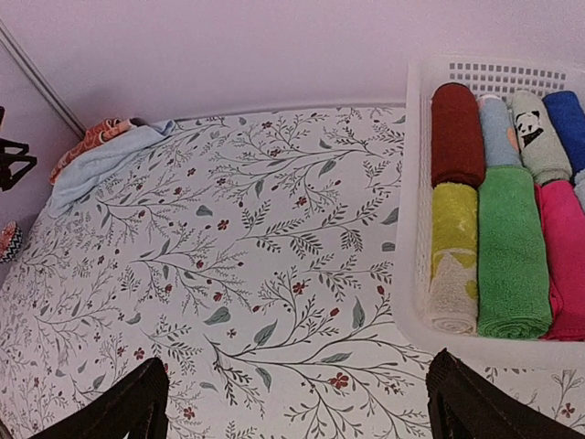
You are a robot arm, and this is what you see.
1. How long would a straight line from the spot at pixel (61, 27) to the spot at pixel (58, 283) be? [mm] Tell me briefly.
approx 535 millimeters
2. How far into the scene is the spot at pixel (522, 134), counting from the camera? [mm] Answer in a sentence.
That's 274 millimeters.
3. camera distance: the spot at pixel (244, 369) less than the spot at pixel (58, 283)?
yes
